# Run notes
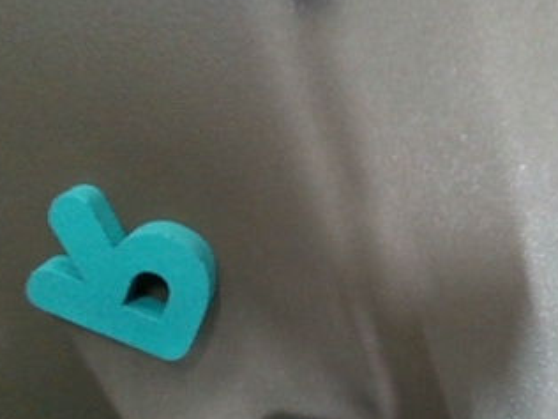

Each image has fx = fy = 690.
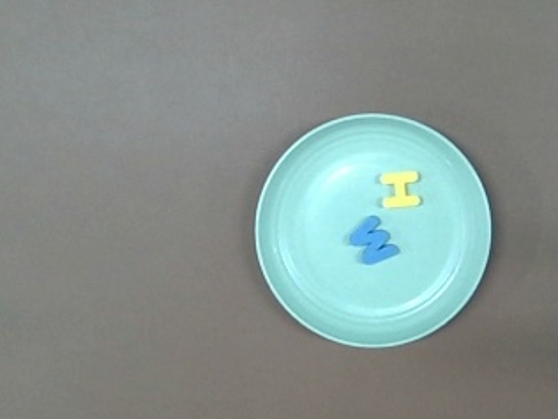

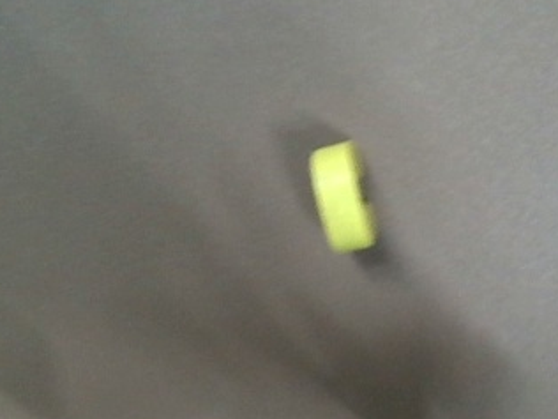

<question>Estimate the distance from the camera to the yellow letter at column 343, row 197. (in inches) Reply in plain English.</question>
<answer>Estimated at 5.6 in.</answer>
